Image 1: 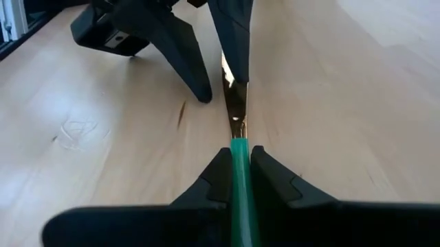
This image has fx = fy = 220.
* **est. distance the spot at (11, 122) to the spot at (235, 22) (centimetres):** 19
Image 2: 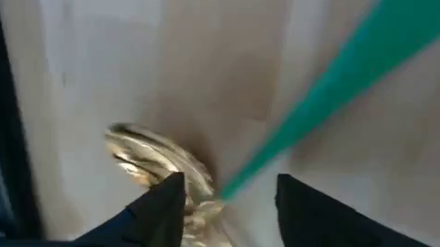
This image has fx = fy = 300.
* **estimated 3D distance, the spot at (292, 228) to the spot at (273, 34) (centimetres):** 6
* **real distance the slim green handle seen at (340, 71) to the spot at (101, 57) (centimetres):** 10
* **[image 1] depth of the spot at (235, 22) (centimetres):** 13
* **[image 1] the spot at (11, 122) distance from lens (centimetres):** 18
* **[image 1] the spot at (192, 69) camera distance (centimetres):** 14
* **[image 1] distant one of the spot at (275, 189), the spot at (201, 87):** spot at (201, 87)
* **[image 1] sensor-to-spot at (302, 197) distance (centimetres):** 6
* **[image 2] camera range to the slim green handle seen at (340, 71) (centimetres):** 10
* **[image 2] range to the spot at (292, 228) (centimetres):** 9
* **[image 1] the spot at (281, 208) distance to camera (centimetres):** 6
